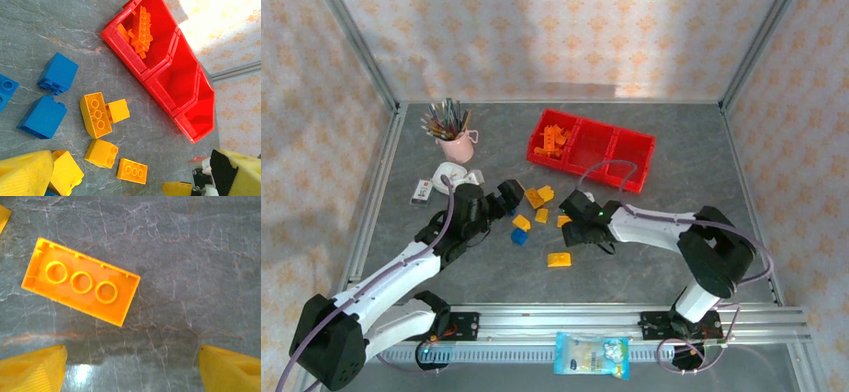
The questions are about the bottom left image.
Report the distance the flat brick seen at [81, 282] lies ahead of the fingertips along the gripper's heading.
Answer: 2.1 centimetres.
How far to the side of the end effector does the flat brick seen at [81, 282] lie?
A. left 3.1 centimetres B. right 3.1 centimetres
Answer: A. left 3.1 centimetres
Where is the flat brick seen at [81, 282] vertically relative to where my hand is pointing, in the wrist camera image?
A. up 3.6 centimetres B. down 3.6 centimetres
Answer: A. up 3.6 centimetres
